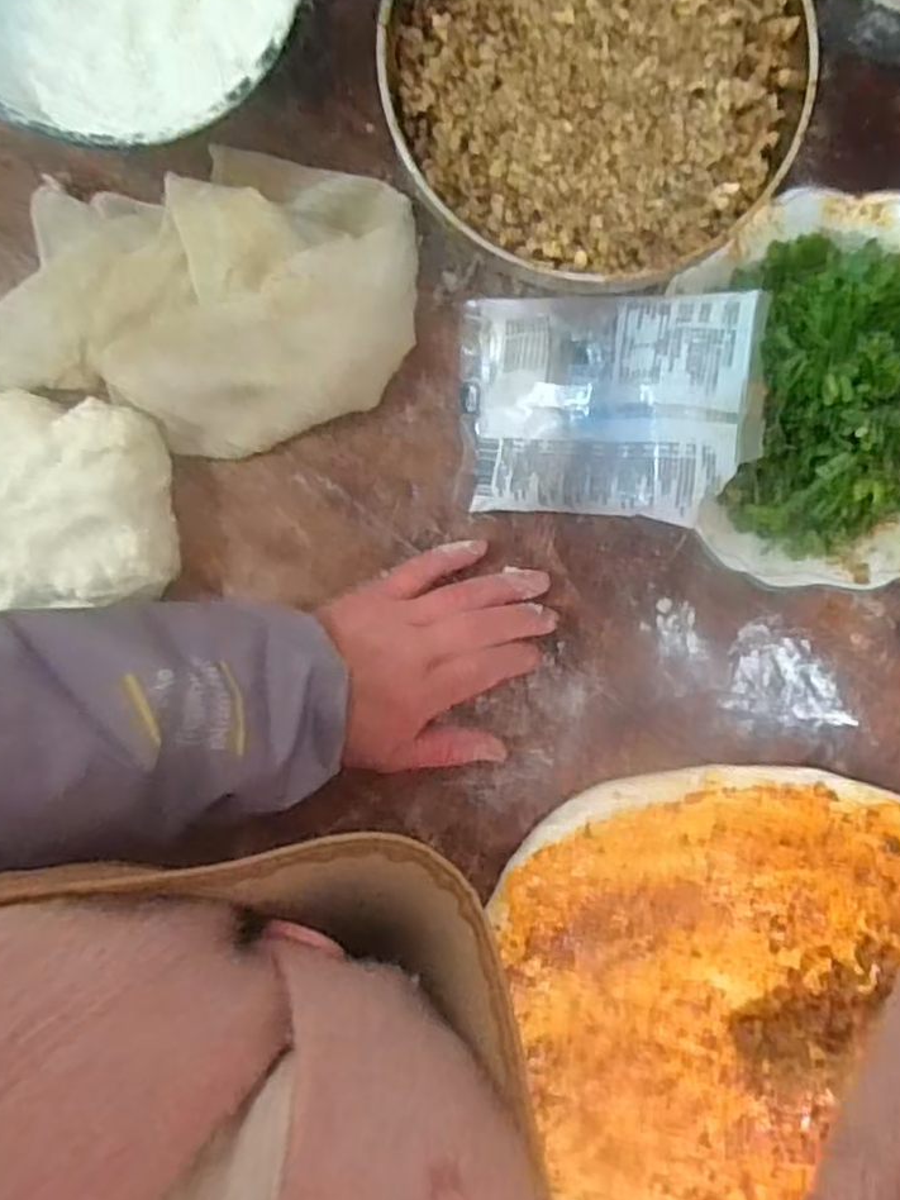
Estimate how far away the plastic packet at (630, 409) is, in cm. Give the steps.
Edges: (460, 409), (761, 409)
Actual size ~ 15.2 cm
Apparent size = 761 - 460 = 301 px
Focal length ~ 820 px
Depth = focal length * actual size / apparent size = 820 * 15.2 / 301 = 41.4 cm
